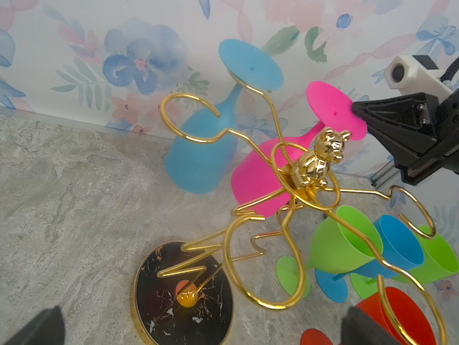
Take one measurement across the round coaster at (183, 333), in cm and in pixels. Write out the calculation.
True size ≈ 15.0 cm
Edges: (139, 267), (222, 343)
Size in the image = √((222 - 139)² + (343 - 267)²) = 113 px
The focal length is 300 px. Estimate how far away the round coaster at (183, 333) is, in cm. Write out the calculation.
Distance = focal length · true size / size in the image = 300 · 15.0 / 113 = 39.8 cm
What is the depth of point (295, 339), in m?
0.477
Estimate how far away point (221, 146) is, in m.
0.346
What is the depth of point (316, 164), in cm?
22.9
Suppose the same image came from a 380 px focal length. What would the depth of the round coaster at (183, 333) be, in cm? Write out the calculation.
Distance = focal length · true size / size in the image = 380 · 15.0 / 113 = 50.4 cm
